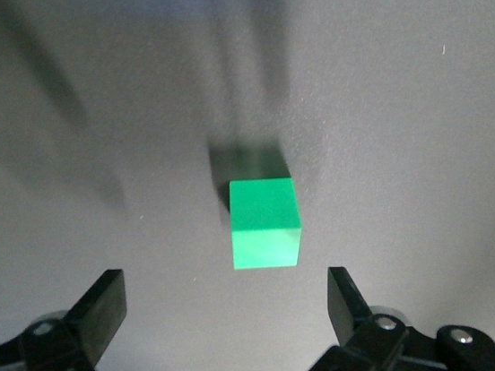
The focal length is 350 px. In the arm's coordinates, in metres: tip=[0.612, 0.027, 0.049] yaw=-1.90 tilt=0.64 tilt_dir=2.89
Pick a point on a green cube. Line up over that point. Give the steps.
Green cube: at (265, 219)
Spot straight below the gripper: (225, 204)
Offset right in the image ≈ 0.020 m
Offset up in the image ≈ 0.018 m, ignoring height (the point only appears below the landing spot because of the viewpoint)
Image right, in the arm's axes = (cos(yaw), sin(yaw)) = (cos(-1.90), sin(-1.90)) = (-0.323, -0.946)
Image up, in the arm's axes = (-sin(yaw), cos(yaw)) = (0.946, -0.323)
Move = offset right × image right + offset up × image up = 0.020 × (-0.323, -0.946) + 0.018 × (0.946, -0.323) = (0.011, -0.025) m
Target = tip + move = (0.612, 0.027) + (0.011, -0.025) = (0.623, 0.002) m
Distance to move = √(0.011² + (-0.025)²) = 0.027 m
Lined up to begin with (within 0.02 m)? 0.027 ≥ 0.02, so no
